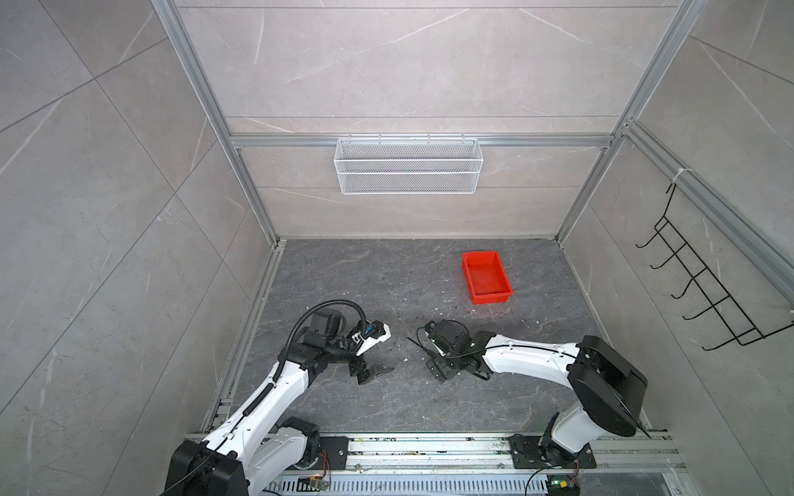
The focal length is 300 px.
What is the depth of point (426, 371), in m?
0.886
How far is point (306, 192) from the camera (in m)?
1.104
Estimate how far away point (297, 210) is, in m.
1.175
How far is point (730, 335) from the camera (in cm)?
61.3
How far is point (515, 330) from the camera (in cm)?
97.8
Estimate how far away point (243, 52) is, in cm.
77.3
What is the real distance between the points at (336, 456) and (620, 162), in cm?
119.5
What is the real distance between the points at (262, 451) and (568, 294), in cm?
100.9
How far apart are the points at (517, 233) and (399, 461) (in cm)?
94.3
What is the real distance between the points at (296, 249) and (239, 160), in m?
0.370
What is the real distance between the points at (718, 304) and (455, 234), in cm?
79.9
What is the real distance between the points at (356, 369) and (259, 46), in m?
0.832
